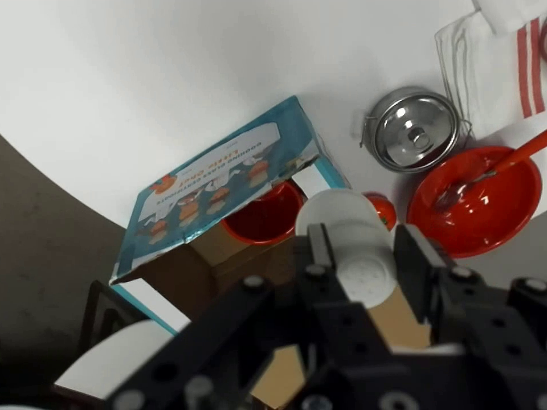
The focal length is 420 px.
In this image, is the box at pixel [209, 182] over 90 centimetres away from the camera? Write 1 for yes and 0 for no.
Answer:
0
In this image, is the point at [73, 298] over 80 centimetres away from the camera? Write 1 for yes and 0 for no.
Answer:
1
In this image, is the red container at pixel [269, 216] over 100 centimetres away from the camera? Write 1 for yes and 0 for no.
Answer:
0
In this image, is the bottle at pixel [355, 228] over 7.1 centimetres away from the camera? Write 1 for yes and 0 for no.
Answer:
1
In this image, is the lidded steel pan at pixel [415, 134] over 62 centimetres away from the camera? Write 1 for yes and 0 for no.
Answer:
0
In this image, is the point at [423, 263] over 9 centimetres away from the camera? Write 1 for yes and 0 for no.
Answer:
1
